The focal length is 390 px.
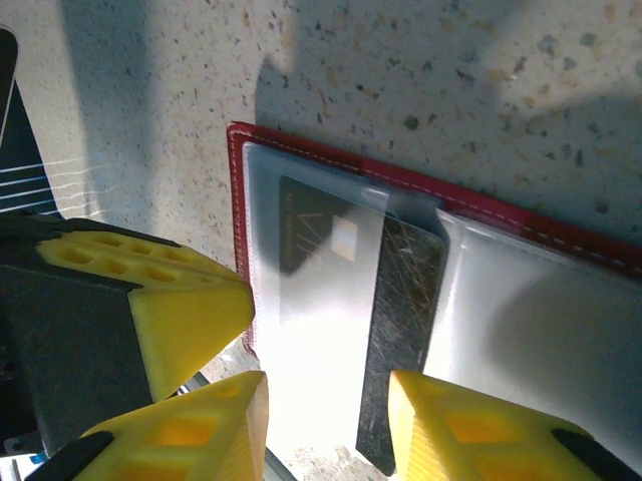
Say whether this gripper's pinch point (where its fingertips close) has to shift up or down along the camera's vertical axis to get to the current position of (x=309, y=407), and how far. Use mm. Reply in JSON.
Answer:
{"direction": "down", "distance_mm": 35}

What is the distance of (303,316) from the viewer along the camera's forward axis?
14.3cm

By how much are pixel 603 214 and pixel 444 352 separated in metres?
0.049

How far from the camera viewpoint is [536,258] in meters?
0.076

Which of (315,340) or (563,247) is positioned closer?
(563,247)

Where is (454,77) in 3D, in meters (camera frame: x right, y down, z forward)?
(0.027, -0.034, 0.079)

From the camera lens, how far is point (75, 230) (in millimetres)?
130

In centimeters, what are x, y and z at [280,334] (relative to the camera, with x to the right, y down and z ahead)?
(-1.7, 3.7, 16.2)

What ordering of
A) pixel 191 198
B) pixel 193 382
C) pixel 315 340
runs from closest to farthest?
pixel 315 340 → pixel 191 198 → pixel 193 382

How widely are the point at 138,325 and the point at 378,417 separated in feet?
0.263

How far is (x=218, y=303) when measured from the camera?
0.120 meters

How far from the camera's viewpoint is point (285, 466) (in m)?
0.214

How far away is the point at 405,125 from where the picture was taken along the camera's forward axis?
0.091 metres

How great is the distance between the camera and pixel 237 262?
0.571 feet

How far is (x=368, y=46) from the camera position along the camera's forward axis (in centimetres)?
9.2

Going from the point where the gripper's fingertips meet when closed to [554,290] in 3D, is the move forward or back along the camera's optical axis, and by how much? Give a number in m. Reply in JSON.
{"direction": "back", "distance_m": 0.018}

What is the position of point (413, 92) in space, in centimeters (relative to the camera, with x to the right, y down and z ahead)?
(2.0, -3.4, 8.7)

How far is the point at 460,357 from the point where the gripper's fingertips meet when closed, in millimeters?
33

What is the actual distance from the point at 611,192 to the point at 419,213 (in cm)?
3.7

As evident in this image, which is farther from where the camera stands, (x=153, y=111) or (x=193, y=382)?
(x=193, y=382)

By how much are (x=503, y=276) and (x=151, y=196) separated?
0.210 m

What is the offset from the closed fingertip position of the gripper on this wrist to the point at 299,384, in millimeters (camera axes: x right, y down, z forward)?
(-11, 24, 72)

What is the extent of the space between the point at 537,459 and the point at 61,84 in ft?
1.263

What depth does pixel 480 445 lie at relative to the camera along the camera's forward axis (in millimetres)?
59

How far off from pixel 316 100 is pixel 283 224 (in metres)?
0.043

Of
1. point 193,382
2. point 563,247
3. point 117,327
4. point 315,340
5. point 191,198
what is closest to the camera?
point 563,247

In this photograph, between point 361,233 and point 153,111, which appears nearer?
point 361,233
